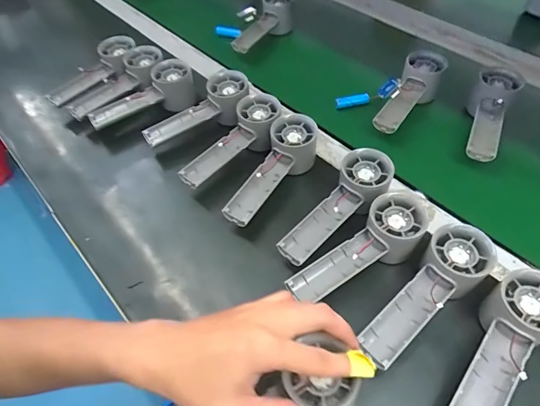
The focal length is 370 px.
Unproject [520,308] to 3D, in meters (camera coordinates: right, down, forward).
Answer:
(0.217, 0.091, 0.324)

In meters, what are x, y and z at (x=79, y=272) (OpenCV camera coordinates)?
(-0.654, 0.239, 1.282)

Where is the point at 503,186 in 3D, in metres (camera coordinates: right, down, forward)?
(0.328, -0.024, 0.527)

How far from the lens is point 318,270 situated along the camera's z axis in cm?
37.4

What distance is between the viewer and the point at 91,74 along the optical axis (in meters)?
0.544

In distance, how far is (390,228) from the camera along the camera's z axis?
380 millimetres

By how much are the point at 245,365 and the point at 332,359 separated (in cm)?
6.0

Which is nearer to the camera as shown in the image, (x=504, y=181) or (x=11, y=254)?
(x=504, y=181)

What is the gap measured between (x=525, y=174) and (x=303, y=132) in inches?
12.49

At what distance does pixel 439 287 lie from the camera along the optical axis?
1.167 feet

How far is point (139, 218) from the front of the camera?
466mm

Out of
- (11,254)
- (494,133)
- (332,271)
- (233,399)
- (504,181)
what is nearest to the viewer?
(233,399)

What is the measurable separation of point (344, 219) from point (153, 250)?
25.3cm

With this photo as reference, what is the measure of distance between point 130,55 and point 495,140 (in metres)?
0.511

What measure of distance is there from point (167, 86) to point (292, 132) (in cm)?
20.0

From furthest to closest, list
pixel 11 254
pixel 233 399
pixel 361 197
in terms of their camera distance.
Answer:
1. pixel 11 254
2. pixel 361 197
3. pixel 233 399

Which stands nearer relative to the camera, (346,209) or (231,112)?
(346,209)

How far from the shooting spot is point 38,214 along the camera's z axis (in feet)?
4.183

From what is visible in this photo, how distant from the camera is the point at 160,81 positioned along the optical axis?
1.742 feet

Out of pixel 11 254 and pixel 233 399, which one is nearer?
pixel 233 399

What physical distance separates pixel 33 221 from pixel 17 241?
8.5 centimetres

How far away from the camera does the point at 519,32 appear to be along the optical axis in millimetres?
728

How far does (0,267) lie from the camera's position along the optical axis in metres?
1.234
